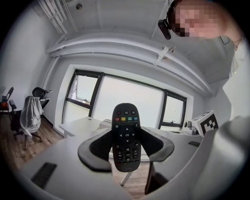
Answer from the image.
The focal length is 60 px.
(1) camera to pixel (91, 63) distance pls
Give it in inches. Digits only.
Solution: 42.3
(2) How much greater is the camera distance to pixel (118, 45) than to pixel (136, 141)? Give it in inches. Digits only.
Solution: 26.6
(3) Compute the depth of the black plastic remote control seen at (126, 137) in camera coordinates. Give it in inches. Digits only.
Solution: 3.7
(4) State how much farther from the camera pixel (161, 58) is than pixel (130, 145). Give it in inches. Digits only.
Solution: 28.1
